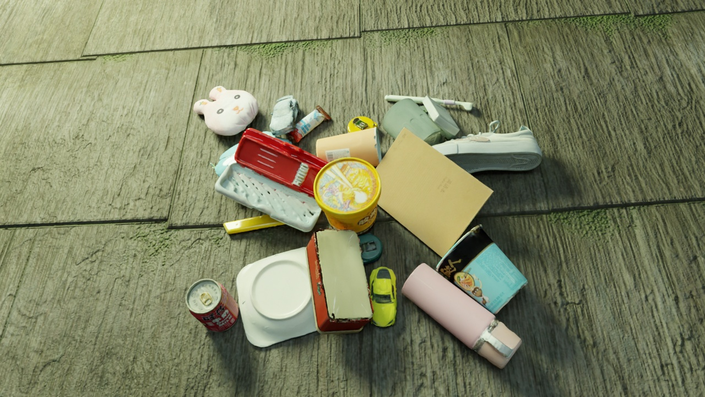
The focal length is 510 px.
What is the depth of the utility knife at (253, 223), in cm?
97.5
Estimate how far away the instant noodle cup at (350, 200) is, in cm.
92.2
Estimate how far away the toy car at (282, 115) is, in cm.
107.8
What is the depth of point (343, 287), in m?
0.813
